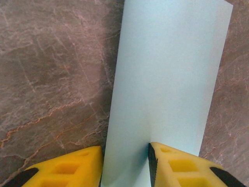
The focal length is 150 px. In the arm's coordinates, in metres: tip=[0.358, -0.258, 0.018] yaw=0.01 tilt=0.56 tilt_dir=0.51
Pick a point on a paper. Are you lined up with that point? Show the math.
Paper: at (167, 74)
Going straight down, the gripper lands at: (124, 150)
Offset right in the image: about 0.034 m
Offset up in the image: about 0.045 m
Image right, in the arm's axes = (cos(yaw), sin(yaw)) = (cos(0.01), sin(0.01)) = (1.000, 0.010)
Image up, in the arm's axes = (-sin(yaw), cos(yaw)) = (-0.010, 1.000)
Move = offset right * image right + offset up * image up = 0.034 * (1.000, 0.010) + 0.045 * (-0.010, 1.000) = (0.034, 0.045) m
New position = tip + move = (0.358, -0.258) + (0.034, 0.045) = (0.392, -0.213) m
Distance to move = sqrt(0.034^2 + 0.045^2) = 0.056 m
Lined up (within 0.02 m)? 0.056 >= 0.02, so no
